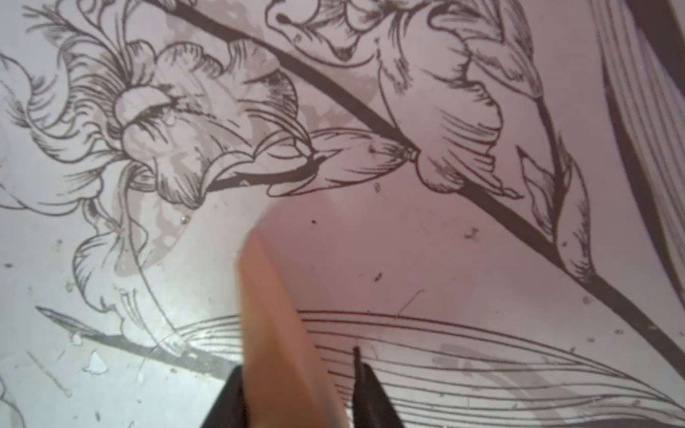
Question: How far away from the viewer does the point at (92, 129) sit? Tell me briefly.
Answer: Roughly 0.09 m.

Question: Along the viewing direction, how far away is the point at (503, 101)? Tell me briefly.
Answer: 0.10 m, roughly.

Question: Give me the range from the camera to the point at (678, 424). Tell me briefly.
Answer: About 0.14 m.

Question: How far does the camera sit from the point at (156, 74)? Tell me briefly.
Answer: The camera is 0.09 m from the point at (156, 74).

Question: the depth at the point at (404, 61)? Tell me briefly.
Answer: It's 0.10 m away.

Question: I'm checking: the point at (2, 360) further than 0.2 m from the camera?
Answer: No

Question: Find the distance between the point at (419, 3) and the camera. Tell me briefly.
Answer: 0.09 m, roughly.

